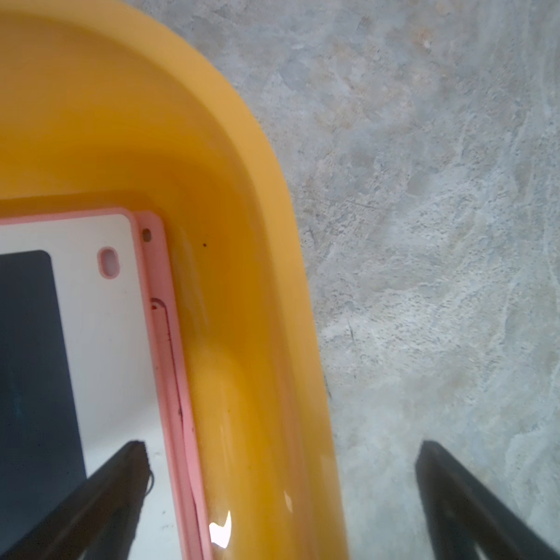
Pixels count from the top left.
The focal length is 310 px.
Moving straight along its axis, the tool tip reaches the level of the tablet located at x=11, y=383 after 1.6 centimetres.
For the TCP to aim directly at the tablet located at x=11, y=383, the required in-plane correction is 9.3 centimetres to the left and 1.2 centimetres up.
